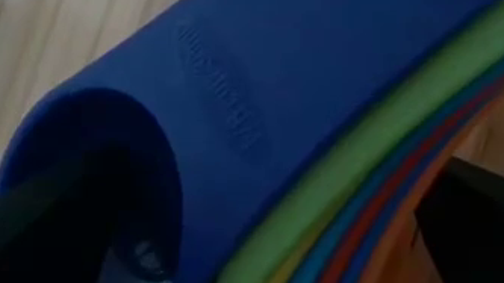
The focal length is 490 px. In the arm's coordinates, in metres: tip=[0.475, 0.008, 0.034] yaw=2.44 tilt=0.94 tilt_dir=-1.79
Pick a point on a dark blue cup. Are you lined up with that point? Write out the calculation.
Dark blue cup: pixel (350, 38)
Where the gripper would land if lowered vertically: (275, 173)
Error right in the picture ≈ 0.032 m
Error up in the picture ≈ 0.005 m
Picture right, in the arm's axes = (cos(yaw), sin(yaw)) = (cos(2.44), sin(2.44)) = (-0.764, 0.645)
Picture up, in the arm's axes = (-sin(yaw), cos(yaw)) = (-0.645, -0.764)
Move = error right · picture right + error up · picture up = 0.032 · (-0.764, 0.645) + 0.005 · (-0.645, -0.764) = (-0.028, 0.017) m
Target = tip + move = (0.475, 0.008) + (-0.028, 0.017) = (0.447, 0.025) m
Length of the move = √((-0.028)² + 0.017²) = 0.033 m
Lined up (within 0.02 m)? 0.033 ≥ 0.02, so no
